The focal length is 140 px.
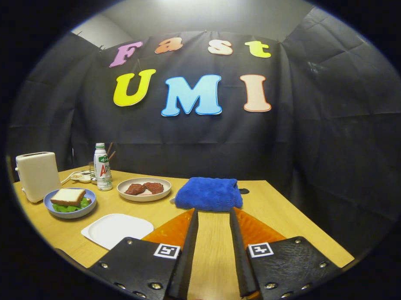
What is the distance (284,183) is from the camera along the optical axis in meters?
0.717

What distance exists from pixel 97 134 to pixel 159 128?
0.490 m

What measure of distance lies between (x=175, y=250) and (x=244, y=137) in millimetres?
728

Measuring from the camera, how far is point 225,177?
0.747 meters

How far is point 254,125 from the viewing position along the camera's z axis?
0.720 meters

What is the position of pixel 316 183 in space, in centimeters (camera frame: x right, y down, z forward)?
(57.2, 18.9, 51.1)

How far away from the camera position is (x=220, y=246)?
205 mm

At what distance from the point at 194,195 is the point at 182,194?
0.033m

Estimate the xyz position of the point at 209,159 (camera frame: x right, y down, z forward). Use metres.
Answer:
(0.046, 0.058, 0.750)

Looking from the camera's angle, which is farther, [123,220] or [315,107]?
[315,107]

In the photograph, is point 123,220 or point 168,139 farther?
point 168,139

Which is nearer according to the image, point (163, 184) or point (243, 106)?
point (163, 184)

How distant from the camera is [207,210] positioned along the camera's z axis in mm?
354

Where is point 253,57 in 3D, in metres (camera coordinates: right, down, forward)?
(0.330, -0.726, 0.697)

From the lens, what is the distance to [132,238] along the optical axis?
2.70 inches

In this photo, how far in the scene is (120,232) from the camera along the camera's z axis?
0.212 metres

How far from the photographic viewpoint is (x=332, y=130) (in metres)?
0.426

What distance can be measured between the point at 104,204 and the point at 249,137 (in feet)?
2.434

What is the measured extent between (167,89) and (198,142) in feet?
1.358

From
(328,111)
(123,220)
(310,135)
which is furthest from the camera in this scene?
(310,135)

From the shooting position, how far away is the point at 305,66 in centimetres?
50.2

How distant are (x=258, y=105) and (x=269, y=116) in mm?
97

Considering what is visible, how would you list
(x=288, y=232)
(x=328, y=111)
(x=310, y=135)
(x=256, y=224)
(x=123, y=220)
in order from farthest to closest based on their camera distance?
1. (x=310, y=135)
2. (x=328, y=111)
3. (x=123, y=220)
4. (x=288, y=232)
5. (x=256, y=224)
